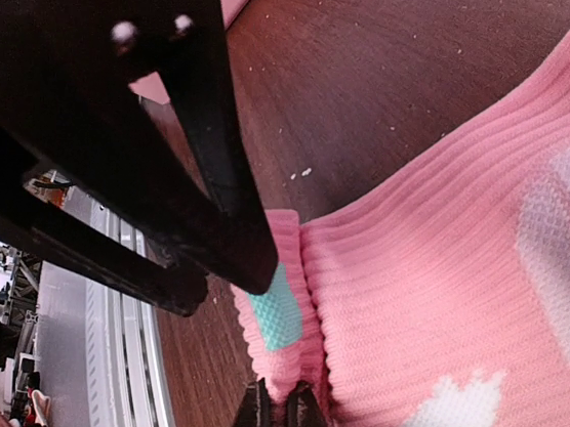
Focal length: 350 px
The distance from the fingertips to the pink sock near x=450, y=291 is 56 mm.
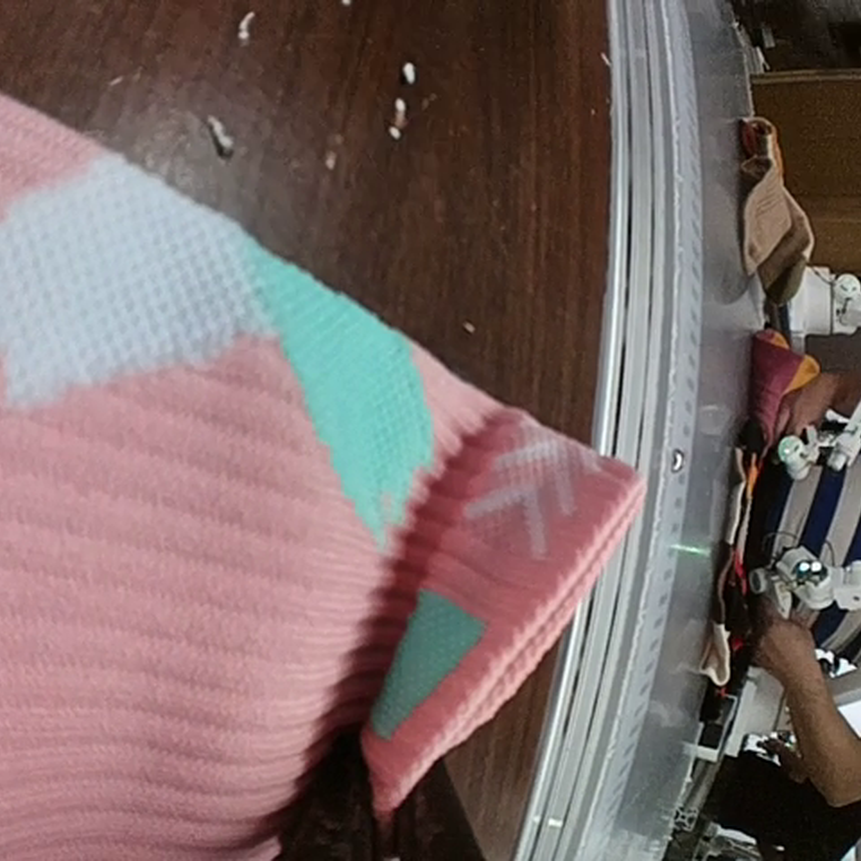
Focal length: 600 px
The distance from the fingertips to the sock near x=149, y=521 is 63 mm.
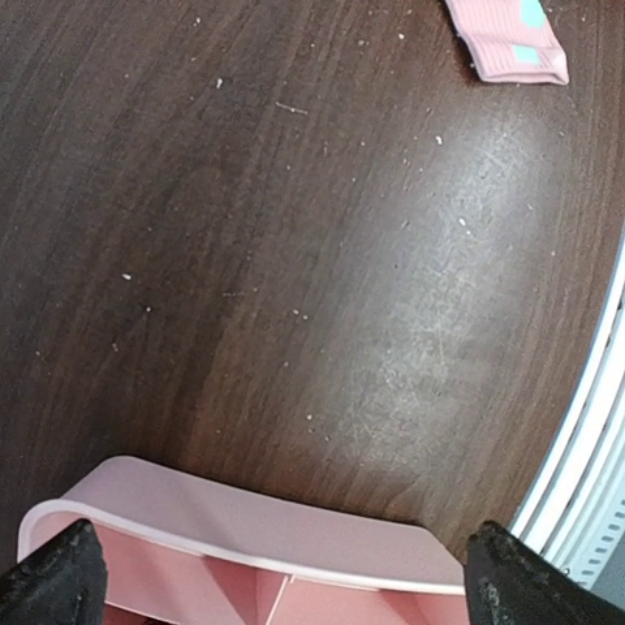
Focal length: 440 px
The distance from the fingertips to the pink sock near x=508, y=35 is 317 mm.
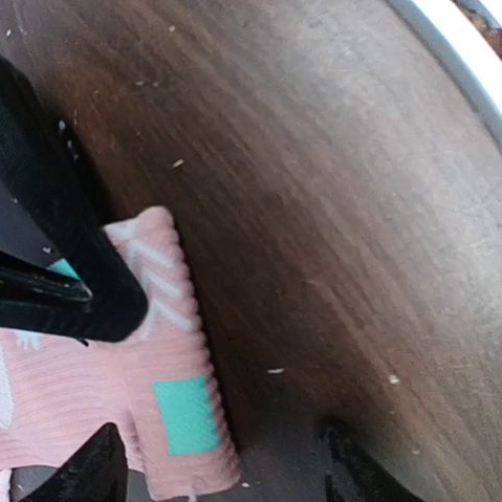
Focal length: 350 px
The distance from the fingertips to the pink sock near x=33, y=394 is 83 mm.
